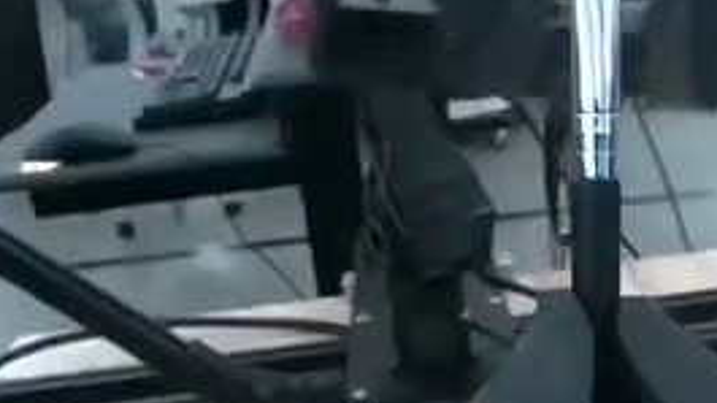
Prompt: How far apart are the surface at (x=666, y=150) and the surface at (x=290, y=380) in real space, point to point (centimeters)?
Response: 310.1 centimeters

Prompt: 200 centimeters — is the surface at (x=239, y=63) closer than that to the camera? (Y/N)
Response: Y

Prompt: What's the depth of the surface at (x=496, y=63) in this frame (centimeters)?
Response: 29.3 centimeters

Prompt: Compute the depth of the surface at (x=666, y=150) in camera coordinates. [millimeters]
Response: 3435 millimeters

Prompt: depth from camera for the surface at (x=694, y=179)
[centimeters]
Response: 310.1 centimeters

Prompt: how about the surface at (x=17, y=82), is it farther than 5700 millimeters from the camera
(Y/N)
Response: N

